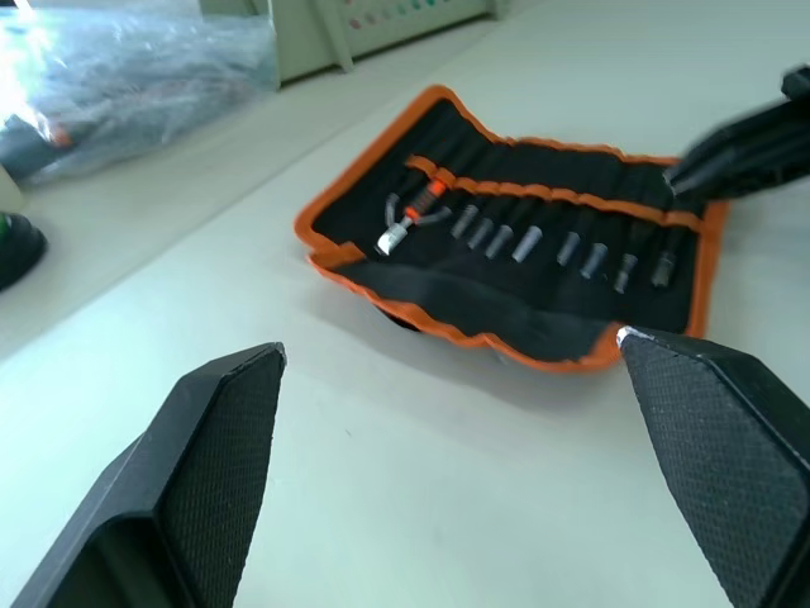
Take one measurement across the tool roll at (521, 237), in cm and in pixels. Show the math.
Physical size ≈ 20.0 cm
Opposite edges: (337, 180), (708, 295)
Apparent size = √((708 − 337)² + (295 − 180)²) = 388 px
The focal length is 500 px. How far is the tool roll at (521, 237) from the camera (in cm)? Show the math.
Depth = focal length × physical size ÷ apparent size = 500 × 20.0 ÷ 388 = 25.8 cm
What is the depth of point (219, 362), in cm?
8.4
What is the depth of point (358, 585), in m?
0.144
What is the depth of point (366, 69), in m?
0.482
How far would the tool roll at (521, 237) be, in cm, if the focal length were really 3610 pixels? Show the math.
Depth = focal length × physical size ÷ apparent size = 3610 × 20.0 ÷ 388 = 186.1 cm
